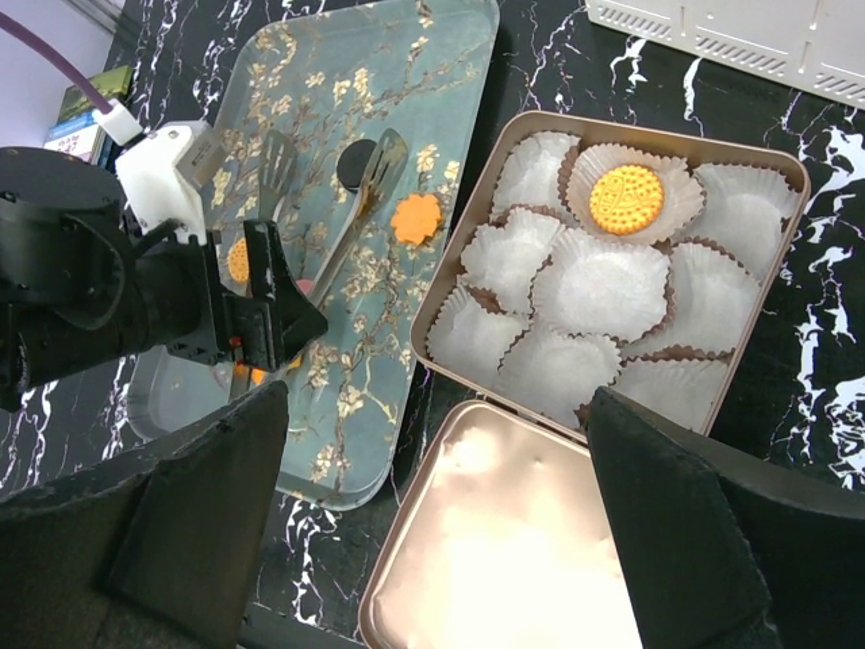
The translation of the tan rectangular tin at (662, 142) that puts it where the yellow cookie at (626, 202) is, in camera coordinates, is 1.2 cm left, 2.9 cm down and 3.1 cm forward.
To reach the tan rectangular tin at (662, 142), the lid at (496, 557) would have to move horizontally in the image, toward the right.
The move from the lid at (496, 557) to the white pleated paper cup at (602, 287) in camera left/right, up/down and forward/back is 6.6 cm right, 17.5 cm up and 0.6 cm back.
